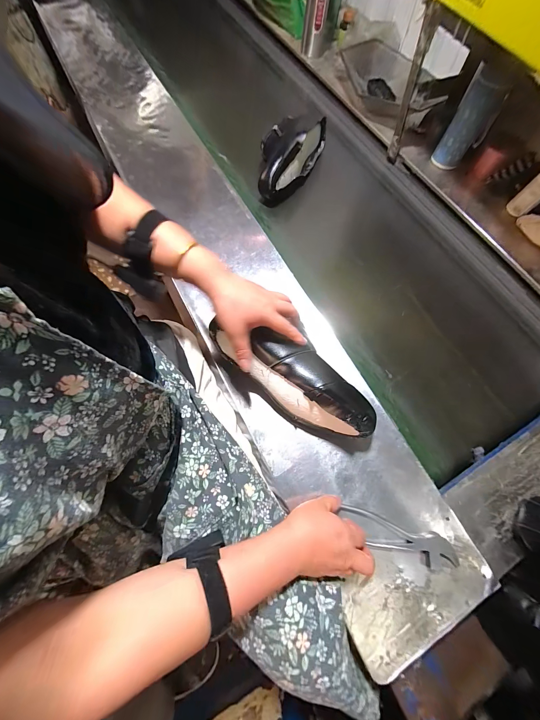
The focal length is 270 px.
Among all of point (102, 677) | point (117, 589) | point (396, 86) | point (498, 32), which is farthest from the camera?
point (396, 86)

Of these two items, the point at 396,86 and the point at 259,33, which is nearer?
the point at 396,86

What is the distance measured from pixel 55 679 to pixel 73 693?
1.7 centimetres

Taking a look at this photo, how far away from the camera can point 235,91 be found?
90.9 cm

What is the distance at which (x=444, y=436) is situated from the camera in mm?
485

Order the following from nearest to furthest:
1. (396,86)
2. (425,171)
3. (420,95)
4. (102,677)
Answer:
1. (102,677)
2. (420,95)
3. (425,171)
4. (396,86)

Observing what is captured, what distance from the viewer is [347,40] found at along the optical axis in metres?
0.836

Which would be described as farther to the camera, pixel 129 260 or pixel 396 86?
pixel 396 86

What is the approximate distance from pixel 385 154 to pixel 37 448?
0.994 meters

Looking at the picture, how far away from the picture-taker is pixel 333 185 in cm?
81.6

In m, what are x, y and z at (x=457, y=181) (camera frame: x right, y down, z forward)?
(0.501, -0.477, 0.720)

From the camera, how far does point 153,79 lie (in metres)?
0.765

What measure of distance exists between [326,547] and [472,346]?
48.4 centimetres

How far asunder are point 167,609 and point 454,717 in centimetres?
48.2

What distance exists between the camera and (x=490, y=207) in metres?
0.694

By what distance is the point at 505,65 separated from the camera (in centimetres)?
52.8

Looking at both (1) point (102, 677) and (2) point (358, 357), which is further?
(2) point (358, 357)

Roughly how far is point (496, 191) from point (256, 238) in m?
0.651

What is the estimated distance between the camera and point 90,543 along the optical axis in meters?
0.307

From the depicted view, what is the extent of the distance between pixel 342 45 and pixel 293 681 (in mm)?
1501

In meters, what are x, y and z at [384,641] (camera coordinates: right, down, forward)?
(0.154, 0.379, 0.363)

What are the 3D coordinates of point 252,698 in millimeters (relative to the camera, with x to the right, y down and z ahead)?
(-45, 872, 693)

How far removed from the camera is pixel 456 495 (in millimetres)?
428
